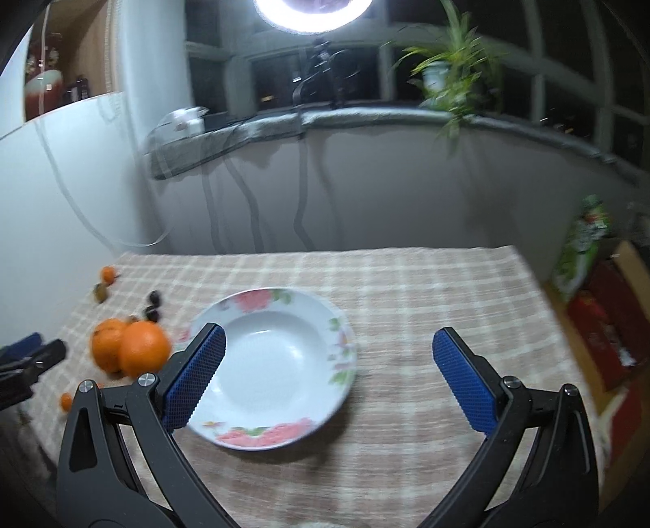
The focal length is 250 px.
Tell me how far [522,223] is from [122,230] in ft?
3.277

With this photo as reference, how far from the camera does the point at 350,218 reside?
1.786 feet

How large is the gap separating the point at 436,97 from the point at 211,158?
467 millimetres

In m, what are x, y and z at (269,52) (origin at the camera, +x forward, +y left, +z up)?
(0.881, 0.281, 0.985)

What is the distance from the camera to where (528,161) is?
1.287ft

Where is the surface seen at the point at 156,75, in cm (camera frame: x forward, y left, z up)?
(45.8, 50.9, 53.7)

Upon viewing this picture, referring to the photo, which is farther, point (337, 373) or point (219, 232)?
point (219, 232)

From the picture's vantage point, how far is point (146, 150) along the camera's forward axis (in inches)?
19.82

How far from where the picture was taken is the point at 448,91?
0.294 m

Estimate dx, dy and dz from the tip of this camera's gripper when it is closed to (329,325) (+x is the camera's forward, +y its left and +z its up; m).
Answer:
(0.103, 0.000, -0.029)

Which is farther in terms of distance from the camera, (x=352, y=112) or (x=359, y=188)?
(x=359, y=188)

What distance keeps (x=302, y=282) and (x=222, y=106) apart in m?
1.111

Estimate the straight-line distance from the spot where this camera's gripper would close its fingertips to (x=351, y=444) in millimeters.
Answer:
118

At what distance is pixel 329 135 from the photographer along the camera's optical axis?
44.3cm

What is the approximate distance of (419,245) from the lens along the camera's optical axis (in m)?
0.560

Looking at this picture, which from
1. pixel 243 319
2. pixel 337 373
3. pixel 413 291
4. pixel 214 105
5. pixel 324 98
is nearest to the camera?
pixel 337 373

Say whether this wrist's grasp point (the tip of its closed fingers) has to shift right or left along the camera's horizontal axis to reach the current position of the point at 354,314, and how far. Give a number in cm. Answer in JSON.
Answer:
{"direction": "right", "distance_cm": 2.9}

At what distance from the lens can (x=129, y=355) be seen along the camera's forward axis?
0.578 feet

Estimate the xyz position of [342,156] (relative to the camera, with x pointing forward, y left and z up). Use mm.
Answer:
(466, -29, 197)

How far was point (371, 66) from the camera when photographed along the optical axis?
0.814 meters

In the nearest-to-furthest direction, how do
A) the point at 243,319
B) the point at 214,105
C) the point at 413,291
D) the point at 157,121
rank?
the point at 243,319 → the point at 413,291 → the point at 157,121 → the point at 214,105

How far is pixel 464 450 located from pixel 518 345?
135mm

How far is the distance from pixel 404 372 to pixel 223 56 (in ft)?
4.372

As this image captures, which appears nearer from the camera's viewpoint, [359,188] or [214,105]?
[359,188]

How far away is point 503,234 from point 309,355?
1.829 ft

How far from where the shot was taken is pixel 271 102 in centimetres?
107.9

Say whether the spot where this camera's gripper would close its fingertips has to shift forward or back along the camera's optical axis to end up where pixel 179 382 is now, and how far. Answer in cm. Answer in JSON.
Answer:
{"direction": "back", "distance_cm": 6.4}
